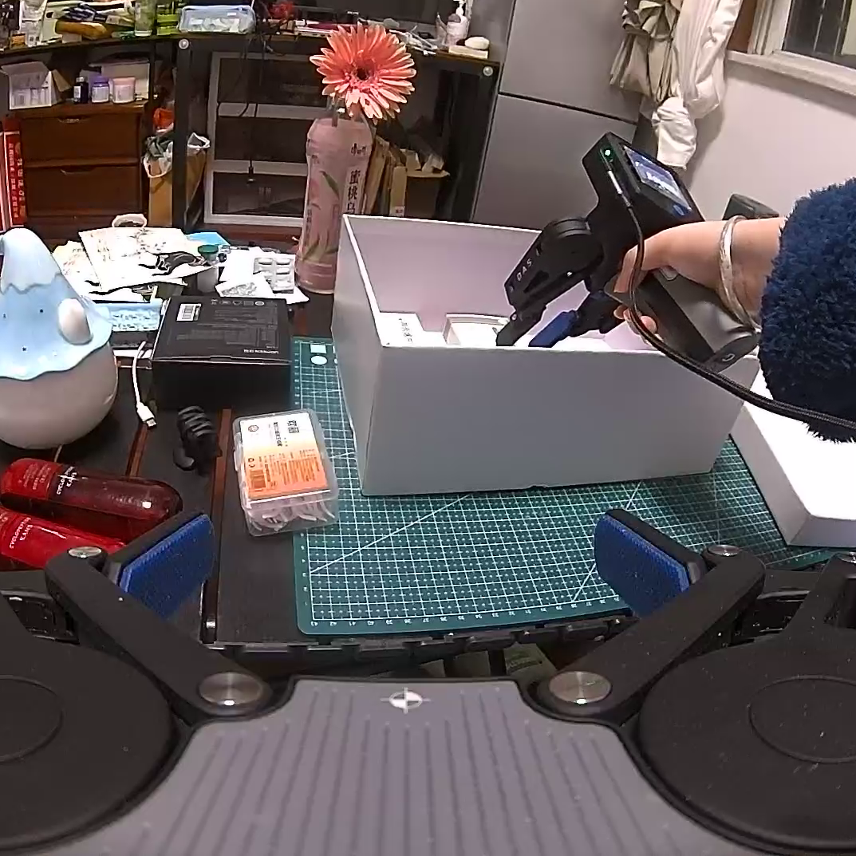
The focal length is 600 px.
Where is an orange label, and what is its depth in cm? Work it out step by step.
Location: (285, 470)
Opposite edges: (243, 461), (319, 450)
Size in the image = sqrt((319 - 243)^2 + (461 - 450)^2) = 77 px
Actual size ≈ 4.6 cm
Distance from the camera = focal length * actual size / size in the image = 600 * 4.6 / 77 = 35.8 cm
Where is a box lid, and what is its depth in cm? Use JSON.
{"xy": [839, 481], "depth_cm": 44.5}
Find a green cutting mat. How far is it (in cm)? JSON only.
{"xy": [448, 554], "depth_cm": 33.7}
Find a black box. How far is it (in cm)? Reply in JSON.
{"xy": [224, 345], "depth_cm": 40.7}
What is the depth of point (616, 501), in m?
0.393
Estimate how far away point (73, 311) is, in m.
0.320
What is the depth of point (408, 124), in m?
2.135
